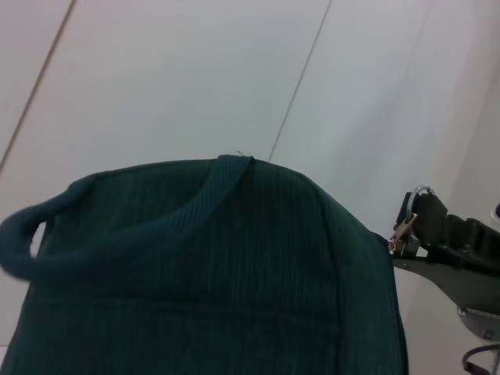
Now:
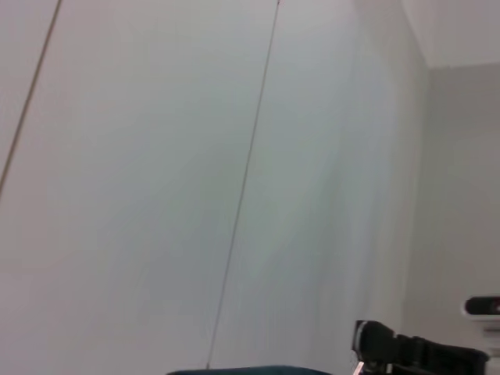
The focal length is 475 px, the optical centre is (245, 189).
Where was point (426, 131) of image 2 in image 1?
[495, 83]
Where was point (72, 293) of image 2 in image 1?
[116, 148]
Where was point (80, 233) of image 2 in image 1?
[132, 91]
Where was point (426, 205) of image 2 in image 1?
[475, 159]
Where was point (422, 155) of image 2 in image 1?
[484, 107]
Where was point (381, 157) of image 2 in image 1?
[442, 97]
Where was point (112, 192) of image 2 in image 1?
[168, 58]
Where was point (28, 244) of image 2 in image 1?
[82, 88]
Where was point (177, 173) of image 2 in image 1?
[234, 56]
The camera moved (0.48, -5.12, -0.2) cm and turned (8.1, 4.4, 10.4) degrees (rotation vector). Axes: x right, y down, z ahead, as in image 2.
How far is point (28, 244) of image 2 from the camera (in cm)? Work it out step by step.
In image 1: (82, 88)
Lens distortion: small
Corrected for the turn = (82, 88) rotated by (-8.1, -4.4, -10.4) degrees = (33, 189)
Parallax in y = 189 − 244 = -55 px
Pixels from centre = 189 − 189 = 0 px
Depth = (focal length × move down − pixels from centre × move ahead) ÷ parallax = (475 × (-5.12) − 0 × (-0.2)) ÷ (-55) = (-2432 − 0) ÷ (-55) = -2432 ÷ (-55) = 44.2 cm
